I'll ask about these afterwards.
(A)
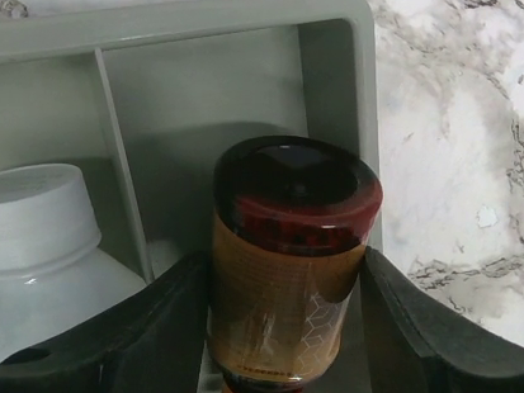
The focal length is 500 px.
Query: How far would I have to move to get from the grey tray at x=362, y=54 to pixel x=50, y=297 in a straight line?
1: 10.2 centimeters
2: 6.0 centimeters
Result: 1
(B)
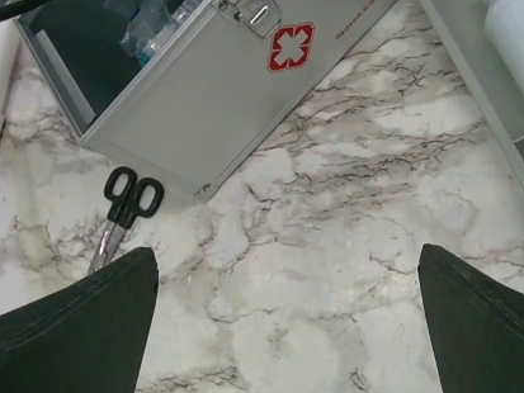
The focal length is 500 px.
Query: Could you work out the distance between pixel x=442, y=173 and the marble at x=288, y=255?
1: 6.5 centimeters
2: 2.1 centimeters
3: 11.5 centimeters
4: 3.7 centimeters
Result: 3
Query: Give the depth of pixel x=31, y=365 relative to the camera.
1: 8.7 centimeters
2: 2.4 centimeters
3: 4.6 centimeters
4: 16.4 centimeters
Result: 1
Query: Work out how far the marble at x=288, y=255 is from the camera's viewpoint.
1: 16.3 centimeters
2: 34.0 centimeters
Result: 2
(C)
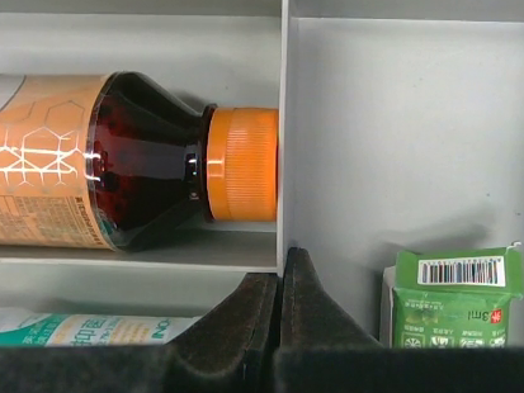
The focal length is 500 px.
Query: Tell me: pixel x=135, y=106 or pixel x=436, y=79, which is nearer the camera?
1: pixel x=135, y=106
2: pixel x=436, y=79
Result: 1
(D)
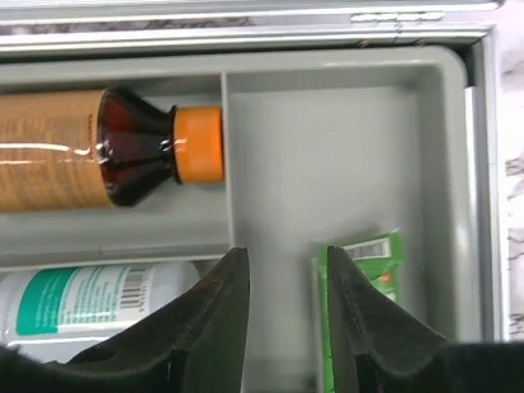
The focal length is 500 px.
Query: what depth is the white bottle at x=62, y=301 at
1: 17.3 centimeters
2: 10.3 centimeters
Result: 1
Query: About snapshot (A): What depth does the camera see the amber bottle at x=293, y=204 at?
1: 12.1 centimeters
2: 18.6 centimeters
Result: 1
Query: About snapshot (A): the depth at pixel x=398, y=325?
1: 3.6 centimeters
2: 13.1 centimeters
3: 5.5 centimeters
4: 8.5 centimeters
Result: 4
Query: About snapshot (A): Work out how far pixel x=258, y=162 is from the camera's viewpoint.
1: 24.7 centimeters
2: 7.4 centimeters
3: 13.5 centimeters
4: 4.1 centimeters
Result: 3
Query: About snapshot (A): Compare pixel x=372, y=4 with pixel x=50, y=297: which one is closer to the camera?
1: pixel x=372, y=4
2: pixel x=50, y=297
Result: 2
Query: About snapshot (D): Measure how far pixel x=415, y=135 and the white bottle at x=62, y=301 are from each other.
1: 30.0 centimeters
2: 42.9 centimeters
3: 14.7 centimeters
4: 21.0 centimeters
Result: 3
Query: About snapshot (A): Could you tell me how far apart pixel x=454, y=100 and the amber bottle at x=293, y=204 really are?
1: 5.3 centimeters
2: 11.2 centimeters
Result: 2
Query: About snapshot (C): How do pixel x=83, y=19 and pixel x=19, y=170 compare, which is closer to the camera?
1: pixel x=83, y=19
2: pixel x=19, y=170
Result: 2
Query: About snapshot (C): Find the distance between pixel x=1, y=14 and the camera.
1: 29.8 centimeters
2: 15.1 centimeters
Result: 2
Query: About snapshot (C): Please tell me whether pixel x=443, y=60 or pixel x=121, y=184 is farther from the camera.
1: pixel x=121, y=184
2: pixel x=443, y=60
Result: 2
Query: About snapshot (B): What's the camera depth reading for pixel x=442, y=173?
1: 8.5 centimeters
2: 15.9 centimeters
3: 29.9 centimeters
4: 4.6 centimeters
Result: 3
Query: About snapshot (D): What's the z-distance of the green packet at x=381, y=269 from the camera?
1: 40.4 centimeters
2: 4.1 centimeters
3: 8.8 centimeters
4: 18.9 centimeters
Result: 4
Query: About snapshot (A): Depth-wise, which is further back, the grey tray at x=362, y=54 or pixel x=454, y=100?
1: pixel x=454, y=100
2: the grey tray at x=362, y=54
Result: 1
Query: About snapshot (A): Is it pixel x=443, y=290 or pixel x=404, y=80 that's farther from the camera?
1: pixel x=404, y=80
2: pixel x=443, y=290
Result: 2
